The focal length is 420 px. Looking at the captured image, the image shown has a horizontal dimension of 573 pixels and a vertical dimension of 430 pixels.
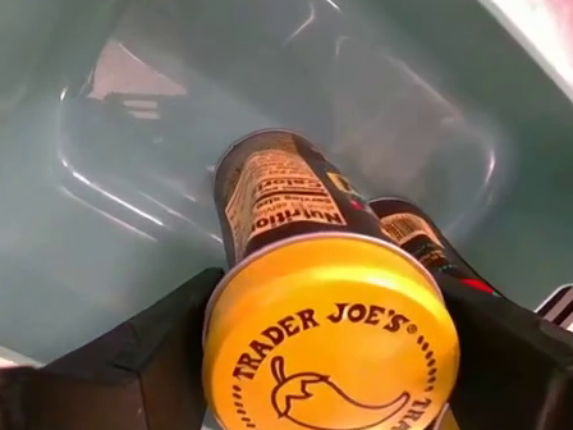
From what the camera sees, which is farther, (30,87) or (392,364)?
(30,87)

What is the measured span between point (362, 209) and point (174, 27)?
9.8 cm

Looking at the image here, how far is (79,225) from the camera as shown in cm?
15.3

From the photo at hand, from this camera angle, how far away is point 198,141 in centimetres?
16.4

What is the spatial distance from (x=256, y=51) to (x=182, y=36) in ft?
0.090

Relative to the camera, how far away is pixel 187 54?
0.152m

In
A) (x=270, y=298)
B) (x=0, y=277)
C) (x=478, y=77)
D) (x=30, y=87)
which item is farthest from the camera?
(x=478, y=77)

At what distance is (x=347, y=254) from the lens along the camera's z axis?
73 mm

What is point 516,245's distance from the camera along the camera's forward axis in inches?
6.99

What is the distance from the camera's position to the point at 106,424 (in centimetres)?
4.9

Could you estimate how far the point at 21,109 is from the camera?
0.453 feet

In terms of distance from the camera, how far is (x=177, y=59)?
0.152m

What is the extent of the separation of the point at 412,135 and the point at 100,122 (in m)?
0.126

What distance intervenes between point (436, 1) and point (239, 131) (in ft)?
0.270

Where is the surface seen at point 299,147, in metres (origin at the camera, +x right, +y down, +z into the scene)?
(0.005, -0.025, 0.152)

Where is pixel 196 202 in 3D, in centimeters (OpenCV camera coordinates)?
(-3.8, -0.5, 17.3)

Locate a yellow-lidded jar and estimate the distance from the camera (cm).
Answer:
(322, 341), 7.5 cm

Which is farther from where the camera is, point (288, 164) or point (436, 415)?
point (288, 164)
